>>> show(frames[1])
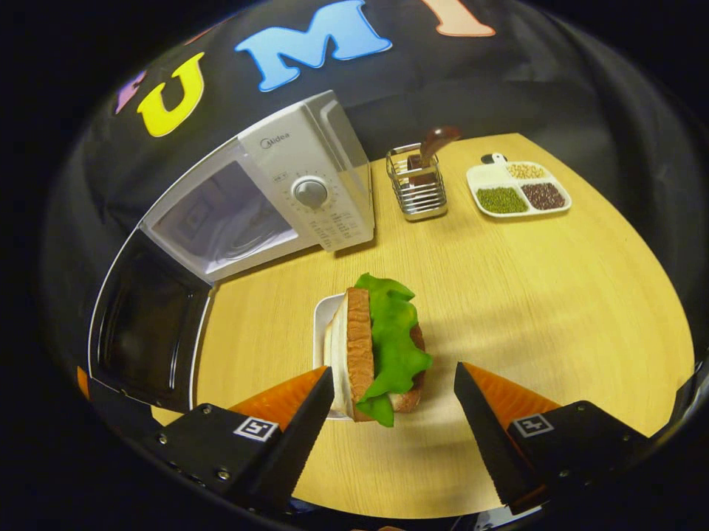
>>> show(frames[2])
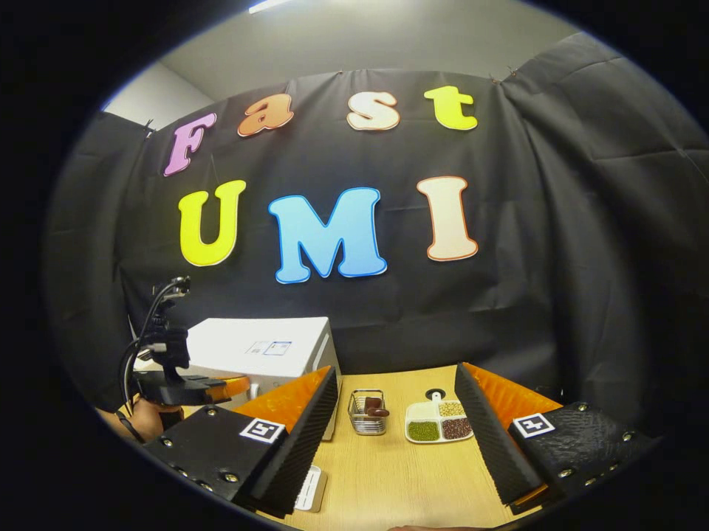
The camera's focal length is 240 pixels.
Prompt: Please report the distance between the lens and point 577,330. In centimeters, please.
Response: 45.8

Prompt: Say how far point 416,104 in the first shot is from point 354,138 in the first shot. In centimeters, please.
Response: 20.1

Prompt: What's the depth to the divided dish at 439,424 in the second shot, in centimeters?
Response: 38.2

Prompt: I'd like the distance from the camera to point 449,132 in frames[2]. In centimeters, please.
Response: 68.0

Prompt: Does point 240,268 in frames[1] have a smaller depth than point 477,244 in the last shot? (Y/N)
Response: Y.

